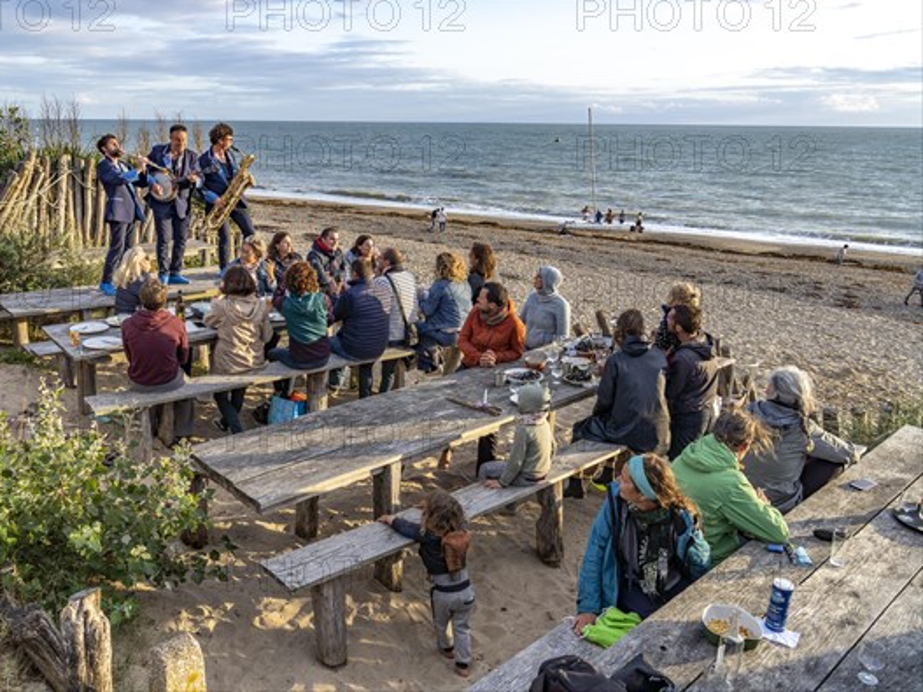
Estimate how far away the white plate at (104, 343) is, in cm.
673.0
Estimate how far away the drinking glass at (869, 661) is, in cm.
291.6
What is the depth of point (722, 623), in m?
3.029
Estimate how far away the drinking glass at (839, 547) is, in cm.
365.6
